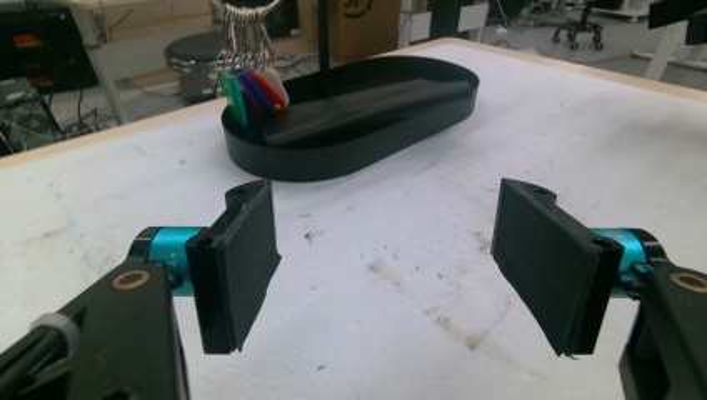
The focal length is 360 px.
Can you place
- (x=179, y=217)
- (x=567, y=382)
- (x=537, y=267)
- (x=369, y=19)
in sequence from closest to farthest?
1. (x=537, y=267)
2. (x=567, y=382)
3. (x=179, y=217)
4. (x=369, y=19)

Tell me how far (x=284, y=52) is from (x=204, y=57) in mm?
1883

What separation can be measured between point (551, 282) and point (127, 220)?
0.271 m

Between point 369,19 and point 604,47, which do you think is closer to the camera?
point 369,19

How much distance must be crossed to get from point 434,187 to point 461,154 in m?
0.063

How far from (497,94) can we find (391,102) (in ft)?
0.649

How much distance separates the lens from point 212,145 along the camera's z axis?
0.344 m

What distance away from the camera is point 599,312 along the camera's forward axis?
0.240 ft

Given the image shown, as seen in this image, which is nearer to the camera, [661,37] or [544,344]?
[544,344]

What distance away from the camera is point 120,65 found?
1527mm

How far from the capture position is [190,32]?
167.2 cm

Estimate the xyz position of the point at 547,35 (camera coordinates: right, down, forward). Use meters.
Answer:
(1.767, -1.497, 3.273)

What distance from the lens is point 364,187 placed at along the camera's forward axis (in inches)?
11.33

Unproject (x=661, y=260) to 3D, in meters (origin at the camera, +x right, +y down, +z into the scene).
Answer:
(0.065, 0.013, 0.076)

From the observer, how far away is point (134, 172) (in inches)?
12.15

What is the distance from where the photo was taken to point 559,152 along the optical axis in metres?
0.331

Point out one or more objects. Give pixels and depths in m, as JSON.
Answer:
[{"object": "tray", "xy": [367, 142], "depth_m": 0.296}, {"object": "tags", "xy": [254, 90], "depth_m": 0.325}]

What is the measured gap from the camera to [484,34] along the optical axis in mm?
3123
